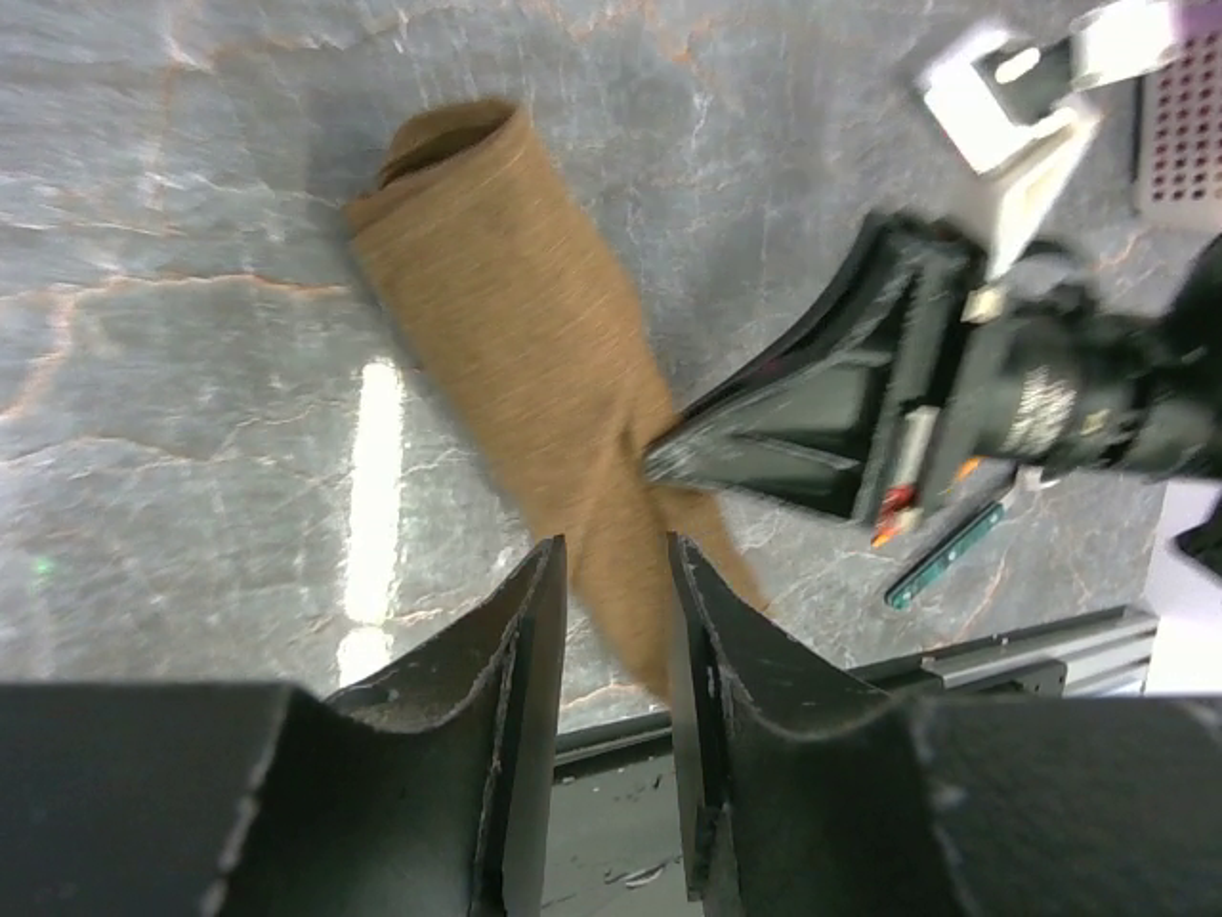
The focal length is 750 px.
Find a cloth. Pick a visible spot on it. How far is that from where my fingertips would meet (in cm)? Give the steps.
Where the fingertips would meet: at (613, 555), depth ≈ 14.9 cm
Cloth: at (516, 304), depth ≈ 24.0 cm
Forward = object depth - fingertip depth = 24.0 - 14.9 = 9.1 cm
Right of the fingertips ≈ -3.2 cm
Down from the fingertips ≈ -6.9 cm
Straight-line distance = sqrt(forward^2 + right^2 + down^2) = sqrt(9.1^2 + (-3.2)^2 + (-6.9)^2) = 11.9 cm
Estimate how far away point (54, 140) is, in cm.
20.1
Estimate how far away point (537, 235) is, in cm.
23.3
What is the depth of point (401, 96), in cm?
24.9
